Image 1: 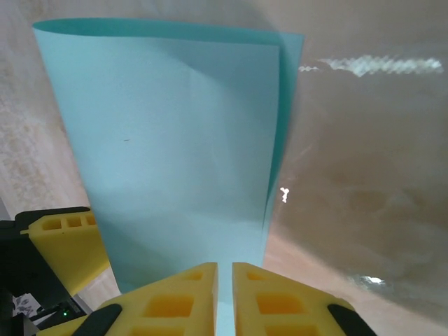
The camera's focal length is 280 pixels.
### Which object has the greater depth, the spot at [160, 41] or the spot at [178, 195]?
the spot at [178, 195]

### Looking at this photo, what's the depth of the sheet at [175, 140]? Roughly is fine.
about 98 mm

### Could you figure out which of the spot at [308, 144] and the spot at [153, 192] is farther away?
the spot at [153, 192]

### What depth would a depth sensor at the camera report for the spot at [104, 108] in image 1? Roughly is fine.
about 96 mm

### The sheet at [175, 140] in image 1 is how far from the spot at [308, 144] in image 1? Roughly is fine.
about 46 mm

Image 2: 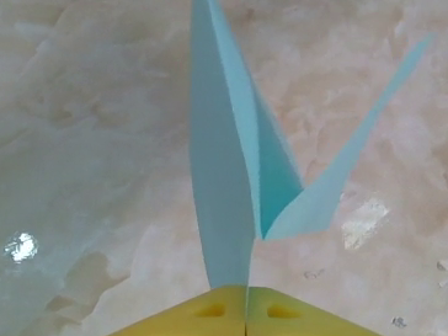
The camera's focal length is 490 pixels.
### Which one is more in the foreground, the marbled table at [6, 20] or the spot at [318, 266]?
the spot at [318, 266]

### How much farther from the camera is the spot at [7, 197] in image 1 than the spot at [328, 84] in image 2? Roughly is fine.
159 mm

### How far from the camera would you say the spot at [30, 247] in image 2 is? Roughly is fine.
about 279 mm

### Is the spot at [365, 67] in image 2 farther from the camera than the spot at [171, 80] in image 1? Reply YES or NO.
YES

